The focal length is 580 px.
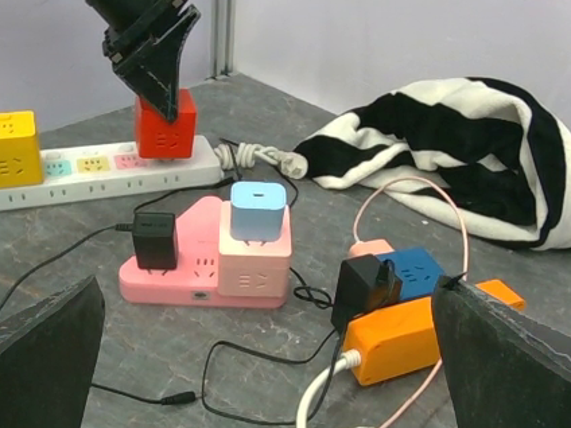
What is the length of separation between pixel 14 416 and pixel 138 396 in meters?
0.367

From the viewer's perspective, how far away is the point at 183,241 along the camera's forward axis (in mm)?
542

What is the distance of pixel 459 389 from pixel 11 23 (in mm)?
808

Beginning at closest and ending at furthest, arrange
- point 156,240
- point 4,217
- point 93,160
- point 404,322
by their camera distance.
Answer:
point 404,322, point 156,240, point 4,217, point 93,160

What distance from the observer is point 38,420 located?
10.6 cm

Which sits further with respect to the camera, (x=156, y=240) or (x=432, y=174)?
(x=432, y=174)

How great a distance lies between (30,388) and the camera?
0.103 meters

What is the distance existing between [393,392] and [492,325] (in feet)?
1.245

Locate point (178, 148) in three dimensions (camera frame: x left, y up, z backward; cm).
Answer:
(12.1, 7.3, -65.6)

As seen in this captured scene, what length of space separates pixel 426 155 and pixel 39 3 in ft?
1.805

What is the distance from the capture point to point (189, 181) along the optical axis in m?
0.689

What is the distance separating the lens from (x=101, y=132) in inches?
31.04

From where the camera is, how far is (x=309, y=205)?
2.251ft

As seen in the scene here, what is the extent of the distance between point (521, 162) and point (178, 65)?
0.370 meters

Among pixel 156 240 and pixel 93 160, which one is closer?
pixel 156 240

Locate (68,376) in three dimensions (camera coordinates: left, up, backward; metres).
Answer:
(0.046, -0.035, -0.122)

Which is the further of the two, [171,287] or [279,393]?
[171,287]

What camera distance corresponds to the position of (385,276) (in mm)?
451

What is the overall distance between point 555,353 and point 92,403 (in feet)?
1.329

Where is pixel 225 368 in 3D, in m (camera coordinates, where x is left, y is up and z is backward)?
(0.049, -0.126, -0.472)

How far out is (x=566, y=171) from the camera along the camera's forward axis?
60.3 centimetres

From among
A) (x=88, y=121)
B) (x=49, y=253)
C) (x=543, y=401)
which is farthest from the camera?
(x=88, y=121)

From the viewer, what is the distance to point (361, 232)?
2.134 ft
